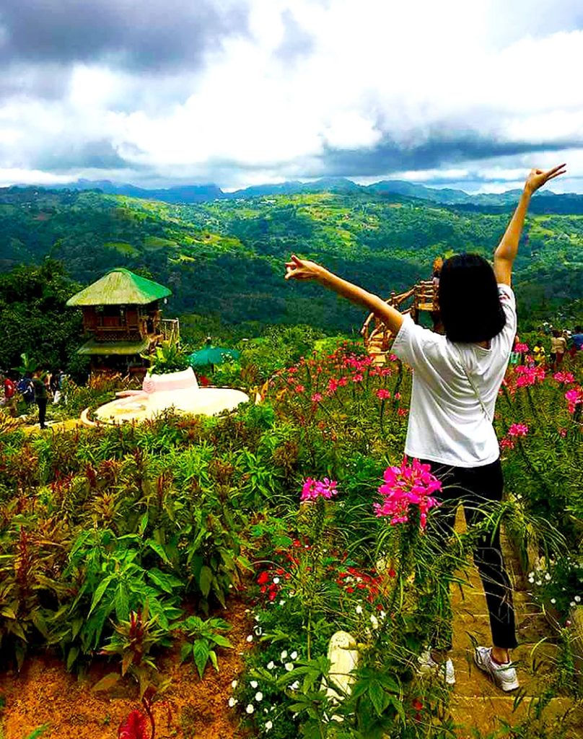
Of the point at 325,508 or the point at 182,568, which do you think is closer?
the point at 325,508

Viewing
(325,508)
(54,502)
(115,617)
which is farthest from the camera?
(54,502)

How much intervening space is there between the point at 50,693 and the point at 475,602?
2.06 meters

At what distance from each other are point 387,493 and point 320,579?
104 cm

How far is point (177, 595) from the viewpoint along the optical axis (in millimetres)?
2500

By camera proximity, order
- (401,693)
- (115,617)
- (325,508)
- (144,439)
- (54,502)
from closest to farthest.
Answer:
(401,693) < (325,508) < (115,617) < (54,502) < (144,439)

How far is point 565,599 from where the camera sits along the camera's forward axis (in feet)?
7.56

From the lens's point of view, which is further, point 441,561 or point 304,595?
point 304,595

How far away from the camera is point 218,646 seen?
2.52 m

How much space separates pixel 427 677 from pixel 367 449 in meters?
2.41

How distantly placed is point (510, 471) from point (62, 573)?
2491 mm

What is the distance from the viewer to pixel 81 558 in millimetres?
2400

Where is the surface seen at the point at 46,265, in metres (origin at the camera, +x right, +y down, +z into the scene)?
(-13.64, -5.81, 29.14)

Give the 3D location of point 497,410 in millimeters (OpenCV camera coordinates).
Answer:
(1742, 351, 4426)

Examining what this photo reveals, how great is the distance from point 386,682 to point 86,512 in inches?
84.3

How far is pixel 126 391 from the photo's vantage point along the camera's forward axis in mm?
8961

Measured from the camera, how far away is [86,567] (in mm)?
2342

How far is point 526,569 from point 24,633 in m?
2.50

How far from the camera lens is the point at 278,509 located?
11.0ft

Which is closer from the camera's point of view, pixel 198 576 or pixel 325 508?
pixel 325 508

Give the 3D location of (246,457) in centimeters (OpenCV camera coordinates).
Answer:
(-34, 65, 390)

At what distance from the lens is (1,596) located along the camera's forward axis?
2.30m

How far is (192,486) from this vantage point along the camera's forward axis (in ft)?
9.09
